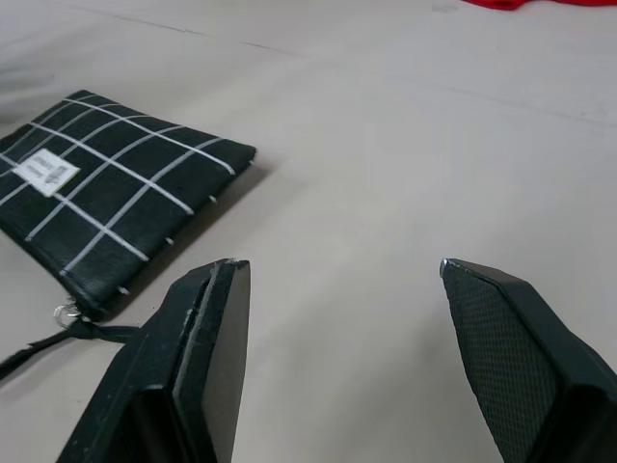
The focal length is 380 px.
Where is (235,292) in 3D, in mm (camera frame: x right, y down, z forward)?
(-14, 13, 79)

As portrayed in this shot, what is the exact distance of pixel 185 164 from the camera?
0.751 ft

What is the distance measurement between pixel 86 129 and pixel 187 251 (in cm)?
13.5

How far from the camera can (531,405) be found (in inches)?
2.49

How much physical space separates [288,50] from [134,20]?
237 millimetres

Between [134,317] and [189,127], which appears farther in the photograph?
[189,127]

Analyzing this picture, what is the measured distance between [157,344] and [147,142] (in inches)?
8.61

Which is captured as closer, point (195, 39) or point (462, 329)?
point (462, 329)

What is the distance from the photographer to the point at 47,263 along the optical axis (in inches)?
7.70

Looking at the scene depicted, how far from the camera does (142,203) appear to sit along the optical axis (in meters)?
0.21

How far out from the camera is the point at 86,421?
0.177 feet

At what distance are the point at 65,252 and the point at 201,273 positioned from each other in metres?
0.16

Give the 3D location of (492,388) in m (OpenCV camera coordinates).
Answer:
(0.038, 0.031, 0.075)

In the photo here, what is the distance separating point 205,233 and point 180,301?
157 millimetres

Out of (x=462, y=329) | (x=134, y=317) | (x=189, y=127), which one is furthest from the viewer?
(x=189, y=127)

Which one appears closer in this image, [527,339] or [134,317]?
[527,339]

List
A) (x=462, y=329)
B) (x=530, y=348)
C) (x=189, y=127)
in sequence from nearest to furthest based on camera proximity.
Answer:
(x=530, y=348)
(x=462, y=329)
(x=189, y=127)

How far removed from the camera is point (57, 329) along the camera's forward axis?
0.19 meters

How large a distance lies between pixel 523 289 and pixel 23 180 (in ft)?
0.94

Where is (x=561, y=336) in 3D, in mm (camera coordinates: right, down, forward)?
(43, 18, 63)

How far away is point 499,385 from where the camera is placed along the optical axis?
7.2 cm

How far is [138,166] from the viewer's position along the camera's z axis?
0.23 metres

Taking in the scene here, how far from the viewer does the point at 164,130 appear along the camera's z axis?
0.26 metres
